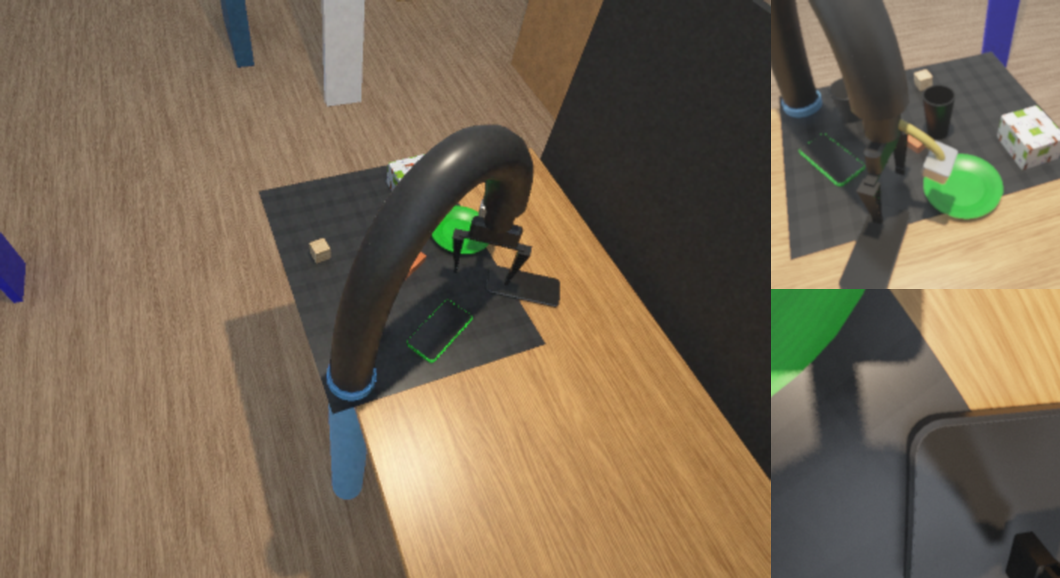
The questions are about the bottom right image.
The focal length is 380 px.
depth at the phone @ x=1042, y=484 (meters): 0.133
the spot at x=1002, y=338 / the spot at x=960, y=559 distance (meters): 0.080
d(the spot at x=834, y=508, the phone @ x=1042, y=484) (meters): 0.075
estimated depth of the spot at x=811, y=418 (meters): 0.112
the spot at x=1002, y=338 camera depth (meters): 0.120
